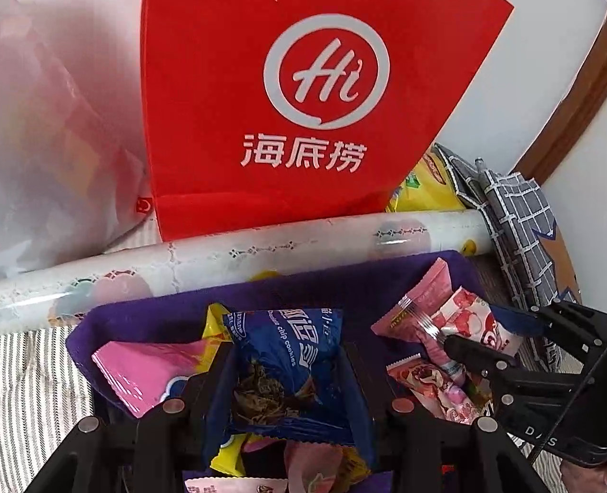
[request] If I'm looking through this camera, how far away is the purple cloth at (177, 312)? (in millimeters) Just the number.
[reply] 168
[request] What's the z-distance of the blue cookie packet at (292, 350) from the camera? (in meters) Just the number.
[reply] 0.10
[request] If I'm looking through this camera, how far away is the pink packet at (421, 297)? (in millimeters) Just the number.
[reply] 216
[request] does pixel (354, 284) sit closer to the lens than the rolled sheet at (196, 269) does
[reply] No.
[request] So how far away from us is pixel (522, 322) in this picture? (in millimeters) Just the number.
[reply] 165
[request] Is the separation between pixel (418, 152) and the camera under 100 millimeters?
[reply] No.
